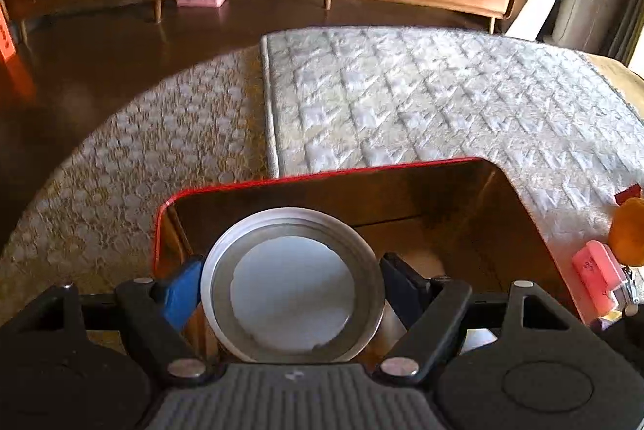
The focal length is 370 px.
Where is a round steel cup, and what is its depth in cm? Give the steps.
Location: (293, 288)
Endpoints: (200, 285), (384, 285)
Span in pixels = 384 - 200 = 184 px
Physical span ≈ 6.9 cm
Distance = focal length * physical span / span in pixels = 370 * 6.9 / 184 = 13.9 cm
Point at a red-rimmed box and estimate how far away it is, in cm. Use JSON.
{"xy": [516, 200], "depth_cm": 16.6}
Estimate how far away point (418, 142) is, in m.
0.285
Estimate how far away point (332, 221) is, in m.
0.145
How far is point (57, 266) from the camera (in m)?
0.205
